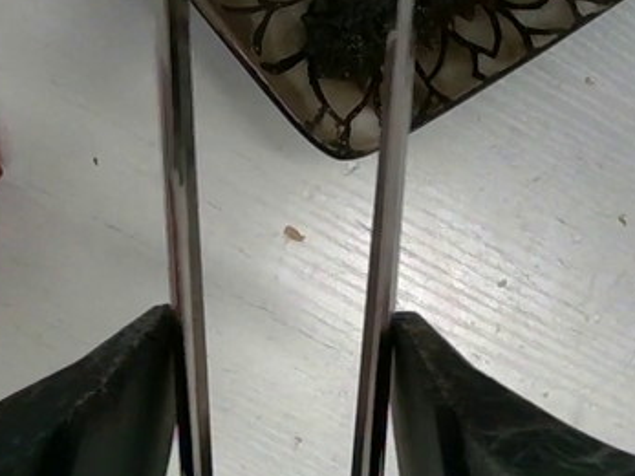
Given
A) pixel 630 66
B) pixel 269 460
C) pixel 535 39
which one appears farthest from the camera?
pixel 269 460

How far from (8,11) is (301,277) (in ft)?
0.397

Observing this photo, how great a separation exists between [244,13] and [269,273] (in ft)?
0.287

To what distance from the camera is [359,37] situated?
0.619 ft

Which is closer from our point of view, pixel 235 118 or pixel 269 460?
pixel 235 118

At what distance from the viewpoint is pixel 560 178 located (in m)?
0.228

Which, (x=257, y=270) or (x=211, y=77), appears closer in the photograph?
(x=211, y=77)

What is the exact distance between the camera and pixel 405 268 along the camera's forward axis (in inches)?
9.40

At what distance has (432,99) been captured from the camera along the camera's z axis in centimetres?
19.5

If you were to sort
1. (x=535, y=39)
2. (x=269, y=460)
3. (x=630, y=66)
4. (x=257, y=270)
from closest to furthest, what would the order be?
(x=535, y=39) → (x=630, y=66) → (x=257, y=270) → (x=269, y=460)

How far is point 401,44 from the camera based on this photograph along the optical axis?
18.5 cm

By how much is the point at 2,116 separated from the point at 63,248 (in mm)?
46

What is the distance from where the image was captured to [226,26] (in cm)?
18.6

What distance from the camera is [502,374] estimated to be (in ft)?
0.829

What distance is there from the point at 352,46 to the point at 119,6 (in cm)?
7.2

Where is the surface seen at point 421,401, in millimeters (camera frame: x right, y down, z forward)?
(16, 25, 108)

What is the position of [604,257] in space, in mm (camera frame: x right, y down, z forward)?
(95, 6, 237)

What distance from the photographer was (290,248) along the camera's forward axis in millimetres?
237

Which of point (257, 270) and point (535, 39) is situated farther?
point (257, 270)

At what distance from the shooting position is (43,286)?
242 mm

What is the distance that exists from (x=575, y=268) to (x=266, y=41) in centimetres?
12.6

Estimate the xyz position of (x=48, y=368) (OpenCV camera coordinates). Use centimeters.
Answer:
(-9.6, 4.7, 25.4)

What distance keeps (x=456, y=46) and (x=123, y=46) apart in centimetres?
9.8
